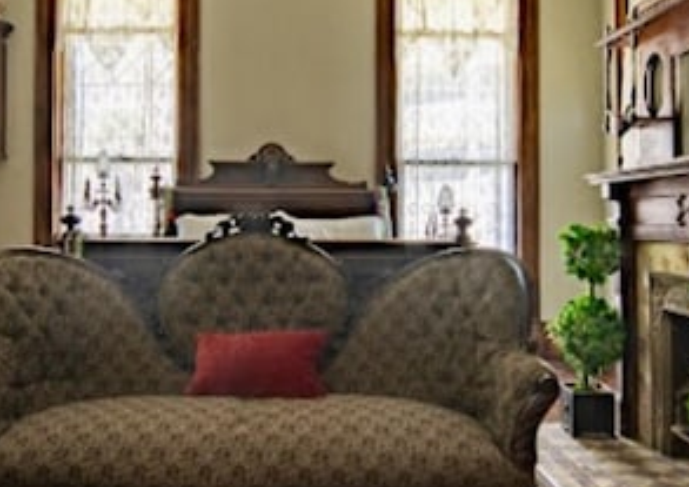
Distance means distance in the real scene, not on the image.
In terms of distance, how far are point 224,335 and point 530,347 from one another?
99 centimetres

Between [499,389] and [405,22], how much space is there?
14.5ft

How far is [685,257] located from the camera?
411cm

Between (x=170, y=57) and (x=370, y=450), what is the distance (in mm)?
4562

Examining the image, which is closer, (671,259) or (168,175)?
(671,259)

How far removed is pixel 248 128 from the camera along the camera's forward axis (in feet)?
21.6

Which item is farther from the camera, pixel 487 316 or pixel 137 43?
pixel 137 43

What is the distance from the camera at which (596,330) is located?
4522 millimetres

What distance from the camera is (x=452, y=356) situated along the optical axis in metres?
3.07

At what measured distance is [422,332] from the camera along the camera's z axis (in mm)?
3134

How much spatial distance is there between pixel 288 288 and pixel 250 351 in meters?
0.32

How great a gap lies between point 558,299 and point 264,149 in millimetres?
2404

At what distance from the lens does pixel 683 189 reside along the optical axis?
399 centimetres

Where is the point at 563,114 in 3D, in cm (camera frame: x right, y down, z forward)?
(157, -95, 680)

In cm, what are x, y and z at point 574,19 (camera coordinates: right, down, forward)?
(166, -164, 678)

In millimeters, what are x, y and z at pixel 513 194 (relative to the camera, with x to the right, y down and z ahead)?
(1217, -371, 6818)

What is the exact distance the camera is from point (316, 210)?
631cm

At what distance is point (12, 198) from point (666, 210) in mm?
4427

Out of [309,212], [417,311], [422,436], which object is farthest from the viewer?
[309,212]

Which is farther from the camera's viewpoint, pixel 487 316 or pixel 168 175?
pixel 168 175

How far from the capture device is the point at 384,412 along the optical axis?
8.97ft

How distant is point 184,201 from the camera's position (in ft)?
20.1

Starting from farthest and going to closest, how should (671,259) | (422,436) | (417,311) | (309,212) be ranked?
(309,212) → (671,259) → (417,311) → (422,436)
